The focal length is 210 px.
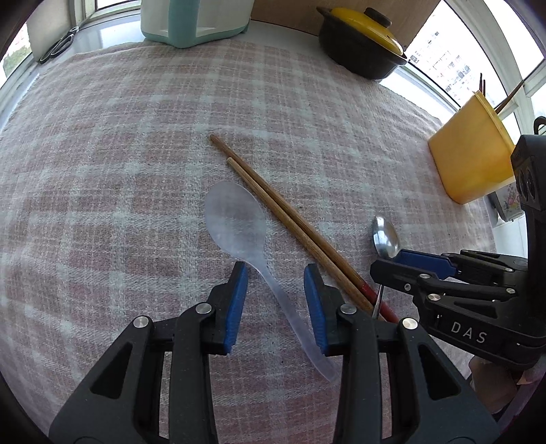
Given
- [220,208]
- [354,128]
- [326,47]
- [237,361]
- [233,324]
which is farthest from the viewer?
[326,47]

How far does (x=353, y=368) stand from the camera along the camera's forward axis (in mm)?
47

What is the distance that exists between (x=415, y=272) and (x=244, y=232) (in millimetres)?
116

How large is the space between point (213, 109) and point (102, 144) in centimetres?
10.1

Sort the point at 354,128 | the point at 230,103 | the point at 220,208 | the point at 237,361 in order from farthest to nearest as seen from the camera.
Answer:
the point at 354,128, the point at 230,103, the point at 220,208, the point at 237,361

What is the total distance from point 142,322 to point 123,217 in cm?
7.9

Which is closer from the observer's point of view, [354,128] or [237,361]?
[237,361]

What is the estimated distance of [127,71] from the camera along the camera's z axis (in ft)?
0.494

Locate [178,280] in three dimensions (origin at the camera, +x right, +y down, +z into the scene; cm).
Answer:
(-5.7, 3.8, 11.2)

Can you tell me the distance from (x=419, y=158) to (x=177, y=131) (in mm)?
299

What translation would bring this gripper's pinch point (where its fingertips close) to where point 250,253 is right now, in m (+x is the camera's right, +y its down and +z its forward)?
(-0.014, -0.011, 0.001)

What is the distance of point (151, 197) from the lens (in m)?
0.123

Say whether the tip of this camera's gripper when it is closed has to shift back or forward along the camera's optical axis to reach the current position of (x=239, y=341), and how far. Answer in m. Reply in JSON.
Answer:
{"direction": "back", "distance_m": 0.020}

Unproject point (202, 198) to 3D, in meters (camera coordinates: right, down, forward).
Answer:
(-0.047, -0.011, 0.134)

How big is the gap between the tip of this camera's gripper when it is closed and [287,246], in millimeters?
20

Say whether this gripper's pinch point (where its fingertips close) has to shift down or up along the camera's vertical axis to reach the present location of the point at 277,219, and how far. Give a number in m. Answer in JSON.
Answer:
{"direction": "up", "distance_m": 0.032}

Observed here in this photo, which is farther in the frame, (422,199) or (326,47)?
(326,47)

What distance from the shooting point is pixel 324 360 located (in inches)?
4.68

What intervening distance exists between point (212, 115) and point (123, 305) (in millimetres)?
158

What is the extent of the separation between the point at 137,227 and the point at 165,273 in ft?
0.113

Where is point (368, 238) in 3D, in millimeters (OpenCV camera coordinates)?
(79, 19, 163)

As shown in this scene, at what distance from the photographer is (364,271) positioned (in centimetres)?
15.2

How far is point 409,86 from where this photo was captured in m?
0.378

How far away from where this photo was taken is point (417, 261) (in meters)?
0.140

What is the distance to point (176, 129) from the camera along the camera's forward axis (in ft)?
0.474

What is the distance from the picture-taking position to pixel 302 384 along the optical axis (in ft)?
0.356
